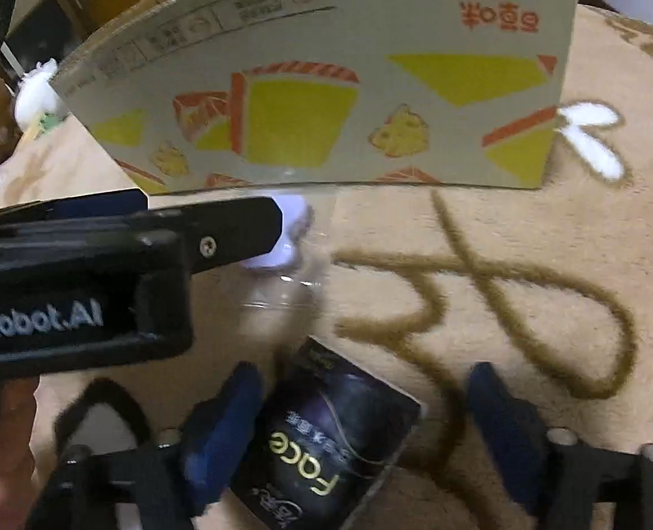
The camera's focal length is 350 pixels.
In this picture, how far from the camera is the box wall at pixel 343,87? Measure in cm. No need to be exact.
12 cm
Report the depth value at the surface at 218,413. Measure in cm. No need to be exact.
9 cm
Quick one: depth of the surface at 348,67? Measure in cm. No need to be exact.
11 cm
